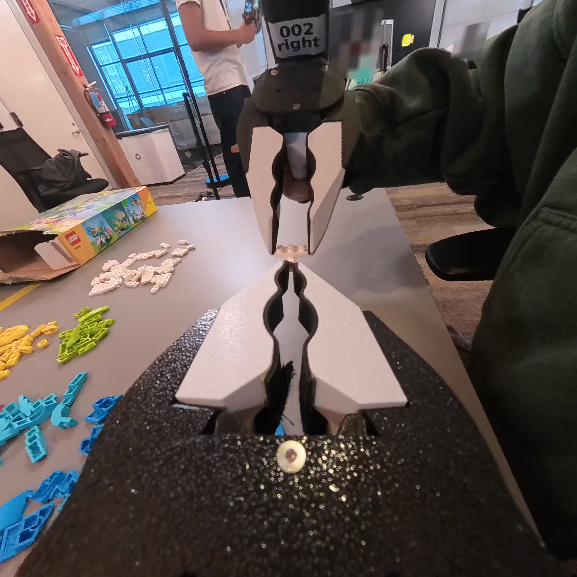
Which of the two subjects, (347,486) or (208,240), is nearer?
(347,486)

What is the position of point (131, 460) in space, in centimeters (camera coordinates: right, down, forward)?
(-3.4, 3.7, 5.2)

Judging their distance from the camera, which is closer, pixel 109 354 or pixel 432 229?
pixel 109 354

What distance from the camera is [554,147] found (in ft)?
0.618

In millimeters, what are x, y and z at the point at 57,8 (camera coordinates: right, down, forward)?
(-3323, -4018, 3478)

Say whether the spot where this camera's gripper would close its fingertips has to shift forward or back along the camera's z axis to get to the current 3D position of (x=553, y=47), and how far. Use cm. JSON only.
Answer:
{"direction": "forward", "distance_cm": 4.3}

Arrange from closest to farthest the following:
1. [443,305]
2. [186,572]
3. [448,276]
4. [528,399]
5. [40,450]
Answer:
[186,572] < [528,399] < [40,450] < [448,276] < [443,305]

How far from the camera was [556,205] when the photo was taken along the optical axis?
0.527 feet

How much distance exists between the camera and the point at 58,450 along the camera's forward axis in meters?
0.183

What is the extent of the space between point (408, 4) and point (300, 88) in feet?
18.358

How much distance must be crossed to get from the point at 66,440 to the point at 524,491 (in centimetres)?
31.1

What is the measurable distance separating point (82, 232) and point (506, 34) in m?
0.633

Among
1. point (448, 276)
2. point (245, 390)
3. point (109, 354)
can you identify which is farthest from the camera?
point (448, 276)

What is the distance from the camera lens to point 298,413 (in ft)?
0.585

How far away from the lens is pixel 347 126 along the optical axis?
179 millimetres

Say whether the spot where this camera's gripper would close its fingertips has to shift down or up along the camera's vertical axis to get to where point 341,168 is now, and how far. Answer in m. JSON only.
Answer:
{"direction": "up", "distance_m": 0.070}

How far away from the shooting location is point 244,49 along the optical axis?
14.560ft

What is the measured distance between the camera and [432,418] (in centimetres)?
6.0

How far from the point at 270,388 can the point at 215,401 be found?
1.6 centimetres

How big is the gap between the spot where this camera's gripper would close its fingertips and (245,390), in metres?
0.097

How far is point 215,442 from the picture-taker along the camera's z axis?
52 mm

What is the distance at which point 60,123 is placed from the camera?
363.9cm

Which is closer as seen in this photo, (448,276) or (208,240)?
(448,276)

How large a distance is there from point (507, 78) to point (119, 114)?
588.1 centimetres

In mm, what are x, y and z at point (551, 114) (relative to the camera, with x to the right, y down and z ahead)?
(207, -137, 191)

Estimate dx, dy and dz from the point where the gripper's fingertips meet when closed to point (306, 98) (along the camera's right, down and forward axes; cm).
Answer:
(1.4, -13.0, 3.3)

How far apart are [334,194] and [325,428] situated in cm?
16.3
